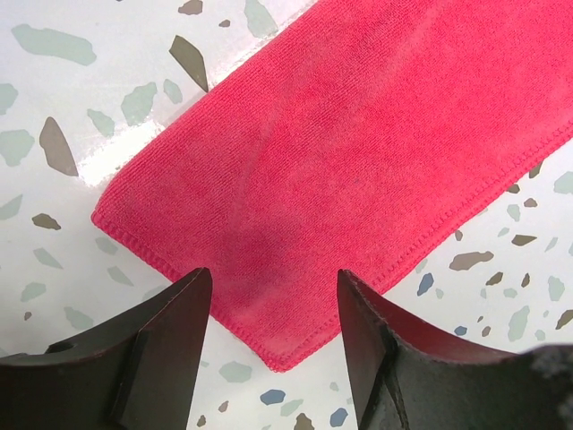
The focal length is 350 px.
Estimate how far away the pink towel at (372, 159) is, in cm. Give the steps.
True size ~ 14.6 cm
Opposite edges: (273, 41), (441, 240)
Size in pixels = sqrt((441 - 273)**2 + (240 - 41)**2) = 260 px
Distance = focal length * true size / size in pixels = 350 * 14.6 / 260 = 19.7 cm
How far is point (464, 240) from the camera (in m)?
0.218
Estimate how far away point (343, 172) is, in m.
0.188
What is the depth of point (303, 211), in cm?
18.9
